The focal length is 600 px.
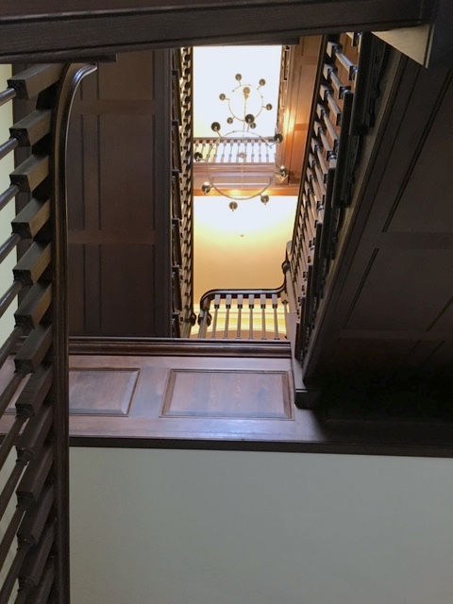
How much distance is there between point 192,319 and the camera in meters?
6.51

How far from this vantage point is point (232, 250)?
934 centimetres

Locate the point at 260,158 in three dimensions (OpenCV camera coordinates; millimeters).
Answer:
(481, -2009, 8312)

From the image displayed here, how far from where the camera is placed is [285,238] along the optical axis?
359 inches

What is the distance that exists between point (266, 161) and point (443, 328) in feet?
19.7

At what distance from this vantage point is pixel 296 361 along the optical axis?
350cm

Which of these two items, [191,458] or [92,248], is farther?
[92,248]

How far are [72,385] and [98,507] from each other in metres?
0.73

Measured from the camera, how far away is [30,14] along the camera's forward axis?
39.5 inches

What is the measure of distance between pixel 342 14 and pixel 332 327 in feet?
5.48

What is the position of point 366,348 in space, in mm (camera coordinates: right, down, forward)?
(664, 221, 2820)

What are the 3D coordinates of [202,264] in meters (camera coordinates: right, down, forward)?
(-0.39, -0.60, 9.62)

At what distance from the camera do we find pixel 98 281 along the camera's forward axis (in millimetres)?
4723

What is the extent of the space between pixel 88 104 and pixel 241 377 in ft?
7.22

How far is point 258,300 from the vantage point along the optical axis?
8227 mm

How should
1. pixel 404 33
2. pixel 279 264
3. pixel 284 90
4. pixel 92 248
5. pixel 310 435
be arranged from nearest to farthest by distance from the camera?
1. pixel 404 33
2. pixel 310 435
3. pixel 92 248
4. pixel 284 90
5. pixel 279 264

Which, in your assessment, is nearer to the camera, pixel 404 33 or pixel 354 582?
pixel 404 33

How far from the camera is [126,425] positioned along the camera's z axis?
10.6ft

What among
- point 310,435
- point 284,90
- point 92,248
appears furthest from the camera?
point 284,90

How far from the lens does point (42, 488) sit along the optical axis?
2.03m

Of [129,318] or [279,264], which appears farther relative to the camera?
[279,264]

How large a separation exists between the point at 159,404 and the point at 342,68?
2622 millimetres

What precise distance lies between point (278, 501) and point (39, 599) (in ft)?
4.99
